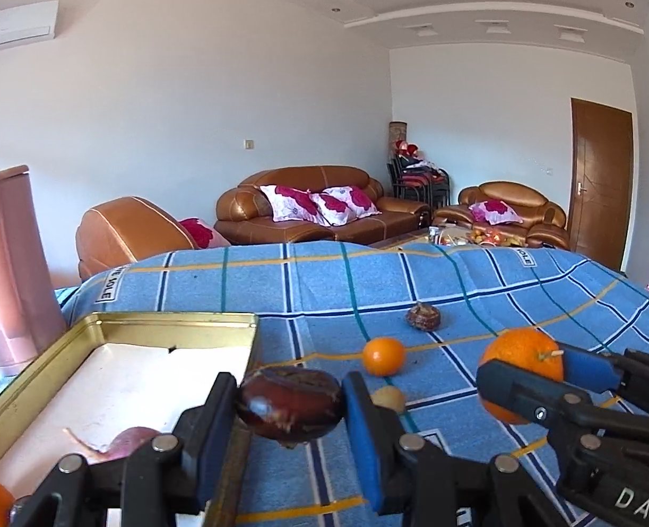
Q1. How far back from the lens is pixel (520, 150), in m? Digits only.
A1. 3.366

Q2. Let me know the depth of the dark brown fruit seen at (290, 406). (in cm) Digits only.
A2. 9.6

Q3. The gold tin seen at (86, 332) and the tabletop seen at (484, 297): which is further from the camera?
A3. tabletop

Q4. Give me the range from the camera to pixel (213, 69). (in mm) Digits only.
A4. 2338

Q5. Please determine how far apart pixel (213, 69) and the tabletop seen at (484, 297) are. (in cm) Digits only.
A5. 284.5

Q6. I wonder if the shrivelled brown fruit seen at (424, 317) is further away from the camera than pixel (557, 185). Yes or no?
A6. No

